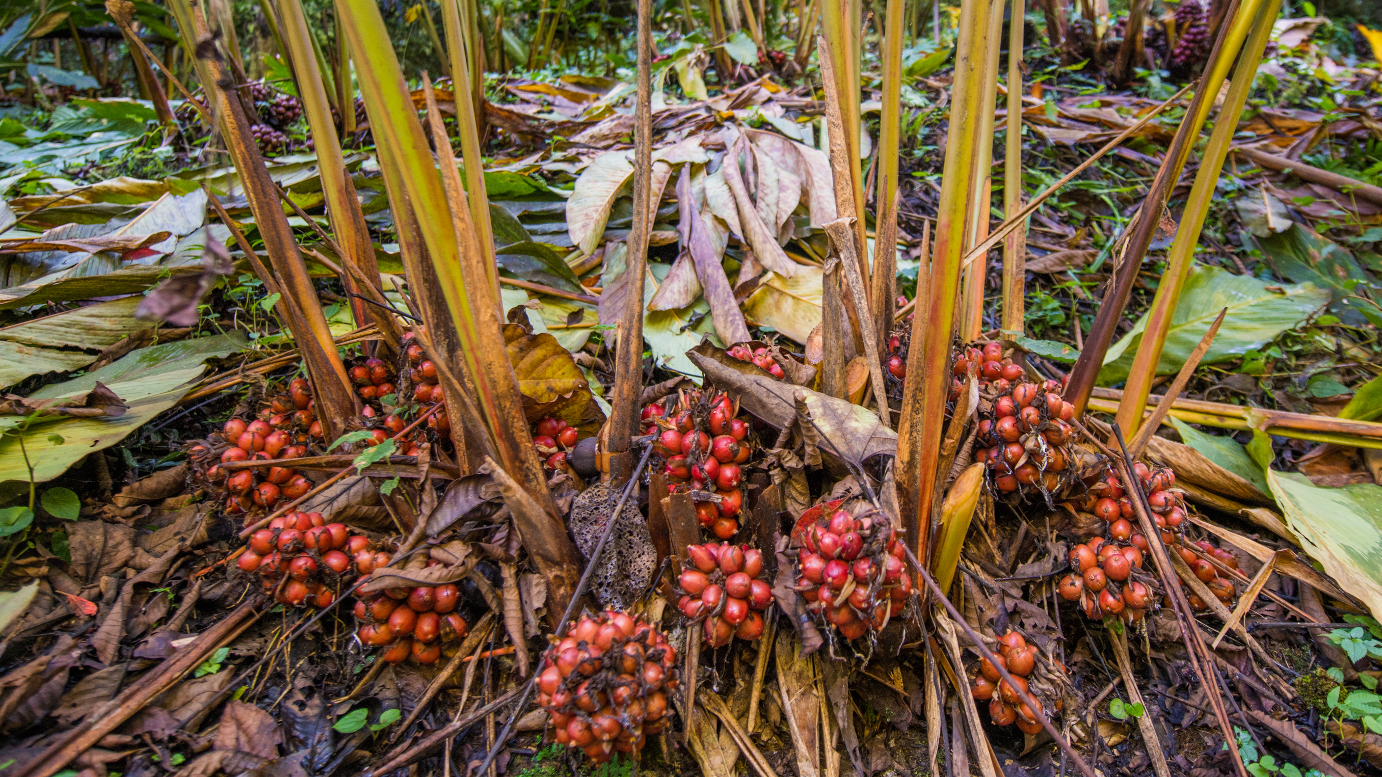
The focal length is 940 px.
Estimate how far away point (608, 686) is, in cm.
59.3
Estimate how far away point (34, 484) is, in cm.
71.5
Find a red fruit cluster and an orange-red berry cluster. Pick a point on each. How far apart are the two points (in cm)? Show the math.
Red fruit cluster: pixel (1019, 425), depth ≈ 71.7 cm
Orange-red berry cluster: pixel (608, 686), depth ≈ 59.3 cm
Offset across the image ≈ 32.7 cm
Depth offset = 71.7 − 59.3 = 12.4 cm
Distance = √(offset across the image² + depth offset²) = √(32.7² + 12.4²) = 35.0 cm
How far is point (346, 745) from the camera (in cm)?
64.5
